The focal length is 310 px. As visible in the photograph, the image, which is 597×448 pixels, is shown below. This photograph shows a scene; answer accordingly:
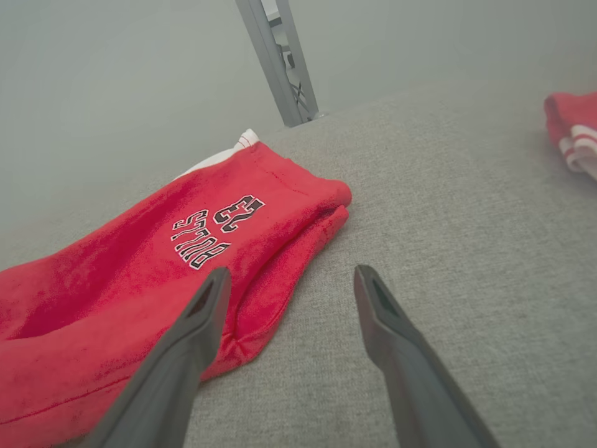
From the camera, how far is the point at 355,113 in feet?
0.947

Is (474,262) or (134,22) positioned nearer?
(474,262)

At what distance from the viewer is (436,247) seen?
14.4cm

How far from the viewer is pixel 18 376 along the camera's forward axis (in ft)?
0.379

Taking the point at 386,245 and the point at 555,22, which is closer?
the point at 386,245

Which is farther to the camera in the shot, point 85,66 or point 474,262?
point 85,66

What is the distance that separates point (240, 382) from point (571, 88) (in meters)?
0.268

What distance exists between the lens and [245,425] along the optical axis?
0.111 meters

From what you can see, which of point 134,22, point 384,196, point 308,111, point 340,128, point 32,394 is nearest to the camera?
point 32,394

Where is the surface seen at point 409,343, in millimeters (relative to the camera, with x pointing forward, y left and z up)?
(71, -26, -28)

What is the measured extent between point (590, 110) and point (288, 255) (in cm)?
15.4

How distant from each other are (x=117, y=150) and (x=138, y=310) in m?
0.589

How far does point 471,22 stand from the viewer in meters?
0.492

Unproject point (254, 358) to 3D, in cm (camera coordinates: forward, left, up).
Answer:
(12.9, 1.9, -5.9)

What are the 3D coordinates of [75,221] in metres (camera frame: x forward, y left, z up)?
(0.316, 0.237, 0.003)

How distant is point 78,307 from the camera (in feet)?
0.558

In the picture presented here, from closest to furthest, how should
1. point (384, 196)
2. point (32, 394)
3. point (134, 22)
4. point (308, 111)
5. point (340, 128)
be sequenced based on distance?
point (32, 394)
point (384, 196)
point (340, 128)
point (134, 22)
point (308, 111)

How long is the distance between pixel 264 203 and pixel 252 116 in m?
0.436

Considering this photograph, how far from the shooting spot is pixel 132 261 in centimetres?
19.1

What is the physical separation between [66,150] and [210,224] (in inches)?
23.76

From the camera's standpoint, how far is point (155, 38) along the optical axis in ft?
1.620

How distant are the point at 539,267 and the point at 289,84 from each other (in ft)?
1.709

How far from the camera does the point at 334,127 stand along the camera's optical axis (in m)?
0.278
